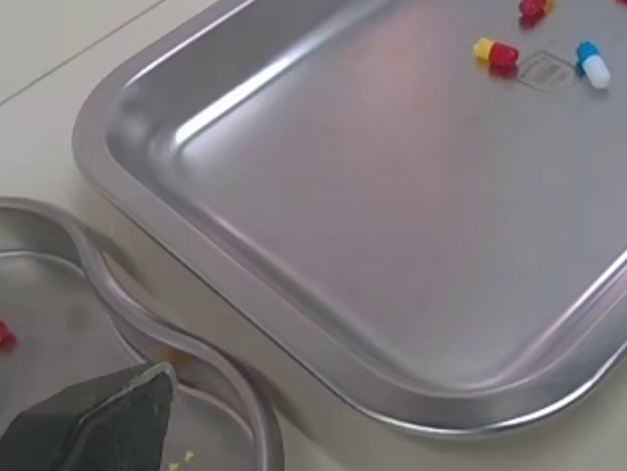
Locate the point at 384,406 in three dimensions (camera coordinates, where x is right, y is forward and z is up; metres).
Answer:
(0.018, 0.188, -0.042)

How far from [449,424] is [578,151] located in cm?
12.5

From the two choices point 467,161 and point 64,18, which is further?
point 64,18

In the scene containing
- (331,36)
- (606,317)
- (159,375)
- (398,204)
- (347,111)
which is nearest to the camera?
(159,375)

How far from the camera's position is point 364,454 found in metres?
0.206

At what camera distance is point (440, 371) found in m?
0.218

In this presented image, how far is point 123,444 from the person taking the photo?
0.273 ft

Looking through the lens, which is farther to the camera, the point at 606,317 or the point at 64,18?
the point at 64,18

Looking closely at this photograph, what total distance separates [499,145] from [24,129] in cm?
19.0

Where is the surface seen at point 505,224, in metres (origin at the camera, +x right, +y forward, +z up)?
(0.062, 0.250, 0.003)

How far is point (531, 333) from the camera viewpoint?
220 millimetres

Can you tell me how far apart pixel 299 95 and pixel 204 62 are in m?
0.038

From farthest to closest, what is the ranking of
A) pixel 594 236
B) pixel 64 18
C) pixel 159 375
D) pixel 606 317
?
pixel 64 18 → pixel 594 236 → pixel 606 317 → pixel 159 375

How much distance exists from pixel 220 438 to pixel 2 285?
0.104 meters

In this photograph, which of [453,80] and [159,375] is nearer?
[159,375]

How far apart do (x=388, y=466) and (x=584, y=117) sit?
0.482ft

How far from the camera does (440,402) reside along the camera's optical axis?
18.5 cm

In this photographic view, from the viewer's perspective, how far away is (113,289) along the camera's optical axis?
23.0cm

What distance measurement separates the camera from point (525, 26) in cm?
31.5

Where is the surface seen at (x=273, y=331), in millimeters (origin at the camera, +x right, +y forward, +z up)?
(-10, 210, -26)

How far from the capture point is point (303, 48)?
328mm

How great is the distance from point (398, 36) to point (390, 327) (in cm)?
14.3

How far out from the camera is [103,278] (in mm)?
235
